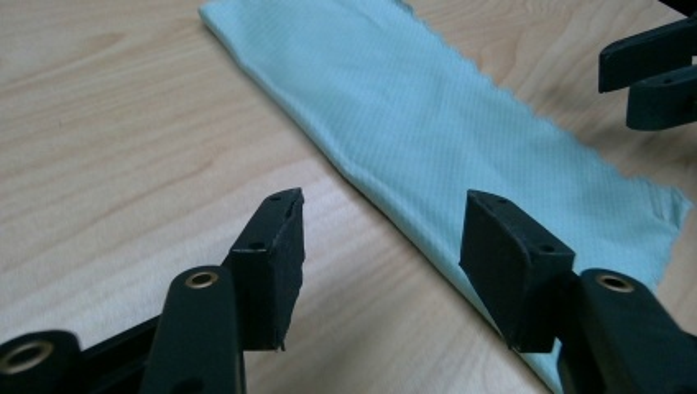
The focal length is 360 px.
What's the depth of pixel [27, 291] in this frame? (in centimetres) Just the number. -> 10.8
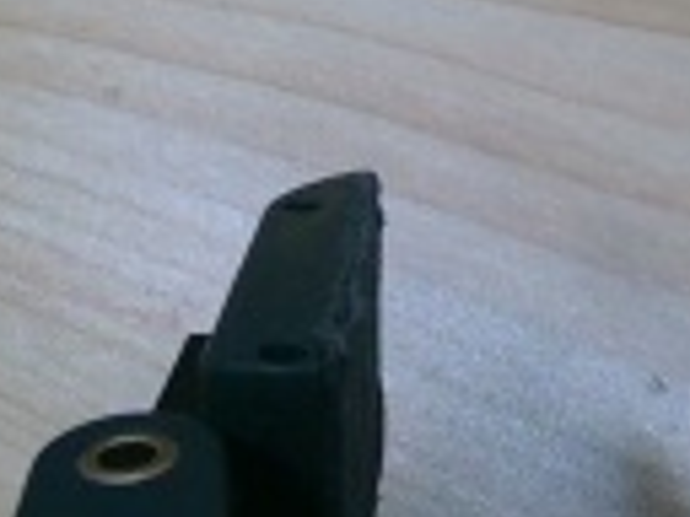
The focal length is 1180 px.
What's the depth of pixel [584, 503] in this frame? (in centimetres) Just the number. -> 11.5
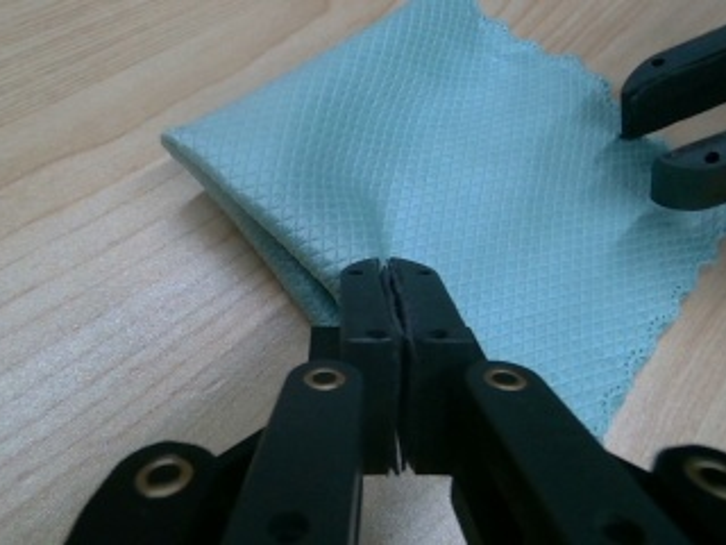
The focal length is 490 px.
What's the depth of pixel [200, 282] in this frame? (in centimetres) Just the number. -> 11.6
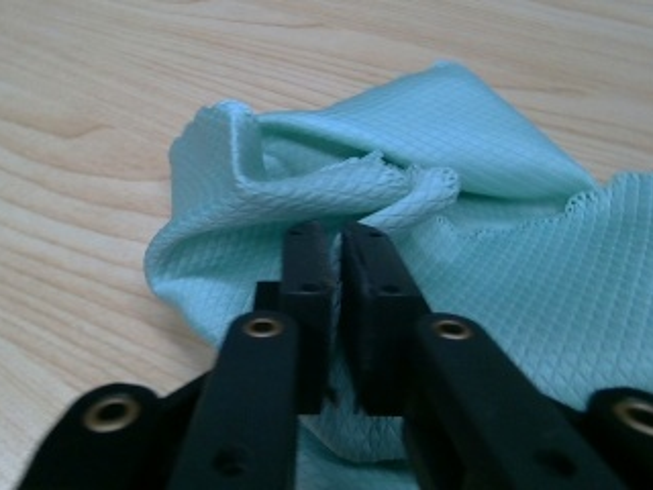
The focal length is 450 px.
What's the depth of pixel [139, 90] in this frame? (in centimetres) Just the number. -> 18.6
